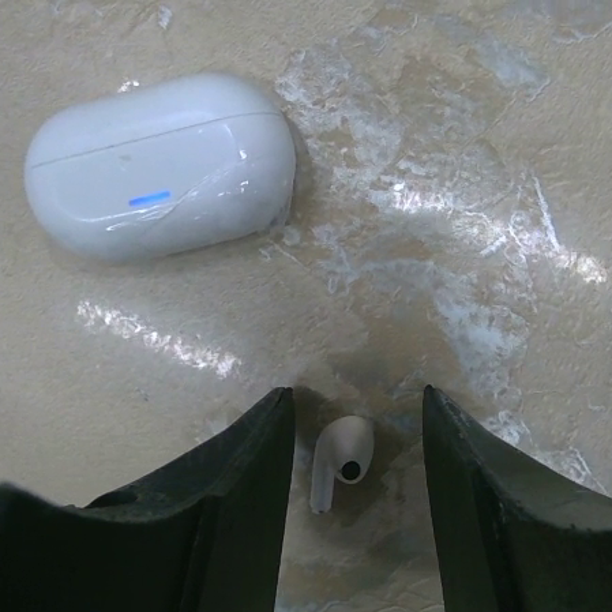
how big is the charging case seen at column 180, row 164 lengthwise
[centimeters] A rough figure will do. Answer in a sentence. The estimated length of the charging case seen at column 180, row 164 is 6 cm.
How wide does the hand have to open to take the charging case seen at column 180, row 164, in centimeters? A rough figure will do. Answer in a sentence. Measured across, the charging case seen at column 180, row 164 comes to 4 cm.
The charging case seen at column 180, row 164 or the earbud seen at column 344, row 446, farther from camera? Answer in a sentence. For the charging case seen at column 180, row 164 versus the earbud seen at column 344, row 446, the deeper object is the earbud.
